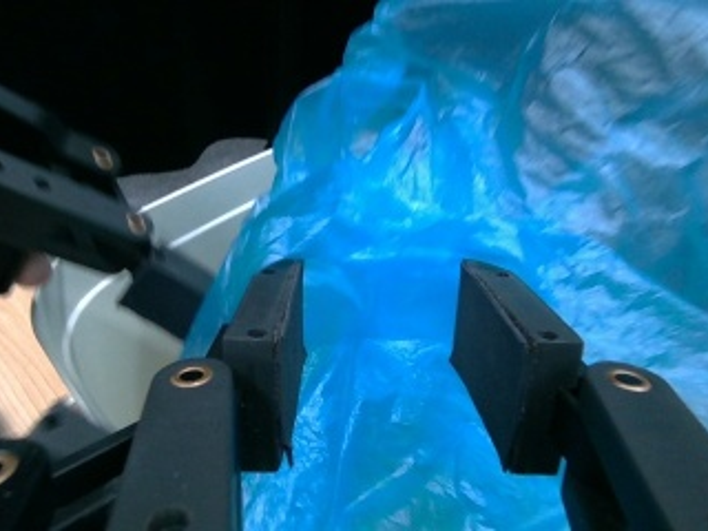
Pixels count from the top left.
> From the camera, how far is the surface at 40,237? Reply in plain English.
0.120 metres, roughly.
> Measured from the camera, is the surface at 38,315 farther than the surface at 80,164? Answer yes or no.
Yes.
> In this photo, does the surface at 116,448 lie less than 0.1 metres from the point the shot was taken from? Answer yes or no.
Yes.
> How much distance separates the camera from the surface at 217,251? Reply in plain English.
Somewhere near 0.221 metres.
